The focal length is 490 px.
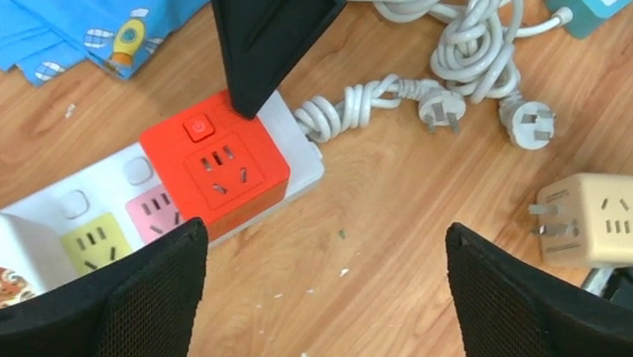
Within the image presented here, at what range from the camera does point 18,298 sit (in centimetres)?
22.3

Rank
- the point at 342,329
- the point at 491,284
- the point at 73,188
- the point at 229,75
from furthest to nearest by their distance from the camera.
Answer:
1. the point at 342,329
2. the point at 73,188
3. the point at 229,75
4. the point at 491,284

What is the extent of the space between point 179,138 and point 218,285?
0.115 m

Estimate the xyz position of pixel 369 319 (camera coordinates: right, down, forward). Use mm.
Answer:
(35, 94, 324)

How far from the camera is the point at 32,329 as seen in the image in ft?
0.221

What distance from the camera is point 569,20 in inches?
15.23

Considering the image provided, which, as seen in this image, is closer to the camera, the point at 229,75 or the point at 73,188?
the point at 229,75

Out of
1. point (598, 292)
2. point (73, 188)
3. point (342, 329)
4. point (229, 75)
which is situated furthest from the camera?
point (598, 292)

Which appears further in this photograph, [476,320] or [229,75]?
[229,75]

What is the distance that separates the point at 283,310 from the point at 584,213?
20.0 centimetres

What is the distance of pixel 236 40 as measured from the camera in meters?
0.229

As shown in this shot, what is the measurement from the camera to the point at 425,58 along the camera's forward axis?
1.235 feet

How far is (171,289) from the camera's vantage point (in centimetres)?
11.9

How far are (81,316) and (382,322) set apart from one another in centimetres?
27.0

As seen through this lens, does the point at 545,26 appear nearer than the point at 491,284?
No

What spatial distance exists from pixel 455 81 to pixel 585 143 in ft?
0.383

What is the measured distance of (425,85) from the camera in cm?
34.8

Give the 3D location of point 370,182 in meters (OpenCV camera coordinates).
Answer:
(0.039, 0.003, 0.347)

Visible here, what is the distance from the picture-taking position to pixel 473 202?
35.2cm

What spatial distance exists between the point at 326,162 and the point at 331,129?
2.8 cm

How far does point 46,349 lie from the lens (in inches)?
2.66

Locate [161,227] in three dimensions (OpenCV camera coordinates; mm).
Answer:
(-93, 29, 294)

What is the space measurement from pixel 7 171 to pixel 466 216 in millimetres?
314
